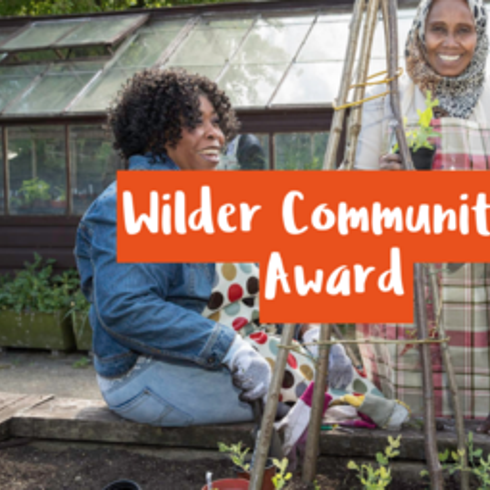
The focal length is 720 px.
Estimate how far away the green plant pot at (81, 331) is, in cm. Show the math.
Edge pixels: (79, 313), (86, 352)
Real span ≈ 35.7 cm
Apparent span = √((86 - 79)² + (352 - 313)²) = 40 px
Distance from the camera = focal length · real span / apparent span = 720 · 35.7 / 40 = 642.6 cm
